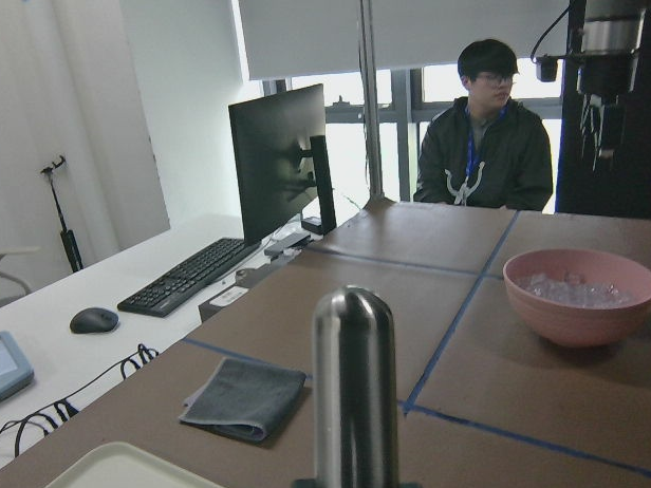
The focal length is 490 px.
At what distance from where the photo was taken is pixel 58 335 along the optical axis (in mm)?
1080

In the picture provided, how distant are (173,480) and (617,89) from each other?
2.577ft

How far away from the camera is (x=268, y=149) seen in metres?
1.155

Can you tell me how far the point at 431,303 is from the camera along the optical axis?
861 millimetres

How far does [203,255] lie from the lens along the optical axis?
1.412 metres

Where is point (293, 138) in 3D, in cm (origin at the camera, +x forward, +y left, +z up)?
(126.3, 8.3, 27.0)

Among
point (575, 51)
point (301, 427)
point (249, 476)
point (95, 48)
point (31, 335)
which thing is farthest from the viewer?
point (95, 48)

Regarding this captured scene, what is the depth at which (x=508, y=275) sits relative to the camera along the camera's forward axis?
76.7cm

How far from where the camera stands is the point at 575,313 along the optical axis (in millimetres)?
632

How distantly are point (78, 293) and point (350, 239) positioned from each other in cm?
72.6

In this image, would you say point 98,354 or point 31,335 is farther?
point 31,335

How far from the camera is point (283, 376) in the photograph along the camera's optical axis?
0.679 metres

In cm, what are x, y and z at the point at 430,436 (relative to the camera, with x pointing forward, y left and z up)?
(57.7, -12.4, -22.7)

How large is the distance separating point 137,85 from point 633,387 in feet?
7.310

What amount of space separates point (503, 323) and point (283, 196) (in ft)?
2.130

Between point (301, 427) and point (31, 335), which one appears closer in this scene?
point (301, 427)

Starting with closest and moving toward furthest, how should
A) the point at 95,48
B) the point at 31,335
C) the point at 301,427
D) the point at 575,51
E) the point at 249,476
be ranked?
the point at 249,476
the point at 301,427
the point at 575,51
the point at 31,335
the point at 95,48

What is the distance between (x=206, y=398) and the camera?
665 millimetres

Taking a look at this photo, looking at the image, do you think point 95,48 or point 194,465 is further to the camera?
point 95,48

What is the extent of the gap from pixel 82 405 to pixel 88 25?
6.543 ft

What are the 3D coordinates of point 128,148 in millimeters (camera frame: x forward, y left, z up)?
(2411, 967, 469)

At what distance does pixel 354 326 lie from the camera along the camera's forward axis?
0.406 feet

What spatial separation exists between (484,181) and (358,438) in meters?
1.921
